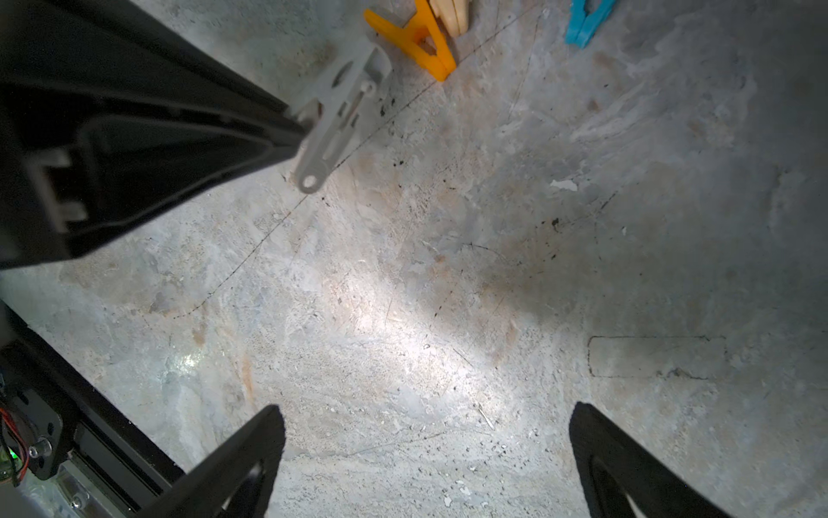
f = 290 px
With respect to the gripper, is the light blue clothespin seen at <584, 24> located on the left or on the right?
Right.
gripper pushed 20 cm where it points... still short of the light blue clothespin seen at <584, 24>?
No.
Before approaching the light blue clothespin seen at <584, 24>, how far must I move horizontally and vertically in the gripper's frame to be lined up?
Right: 6.8 cm and up: 11.4 cm.
